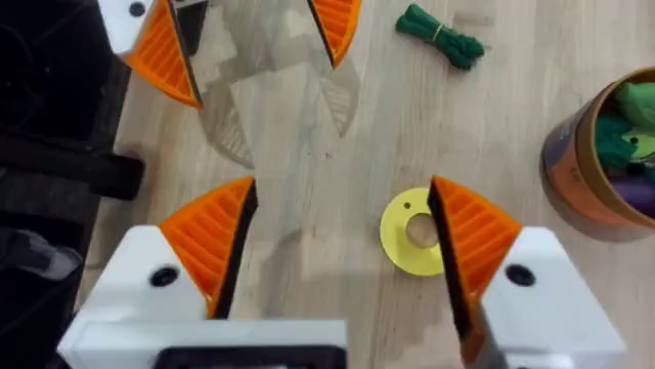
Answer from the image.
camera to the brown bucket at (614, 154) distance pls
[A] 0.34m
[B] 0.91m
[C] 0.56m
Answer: [A] 0.34m
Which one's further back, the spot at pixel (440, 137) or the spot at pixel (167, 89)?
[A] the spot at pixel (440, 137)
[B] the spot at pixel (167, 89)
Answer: [A] the spot at pixel (440, 137)
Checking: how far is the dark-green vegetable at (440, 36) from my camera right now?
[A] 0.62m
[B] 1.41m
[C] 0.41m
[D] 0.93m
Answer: [C] 0.41m
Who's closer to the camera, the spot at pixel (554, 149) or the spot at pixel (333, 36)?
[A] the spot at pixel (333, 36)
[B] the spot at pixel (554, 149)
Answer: [A] the spot at pixel (333, 36)
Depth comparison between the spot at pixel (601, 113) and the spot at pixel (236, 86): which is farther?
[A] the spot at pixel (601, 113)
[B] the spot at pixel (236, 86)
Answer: [B] the spot at pixel (236, 86)
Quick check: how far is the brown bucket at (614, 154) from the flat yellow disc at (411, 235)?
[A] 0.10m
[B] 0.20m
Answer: [B] 0.20m
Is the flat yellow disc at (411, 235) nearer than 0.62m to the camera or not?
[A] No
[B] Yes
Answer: [B] Yes
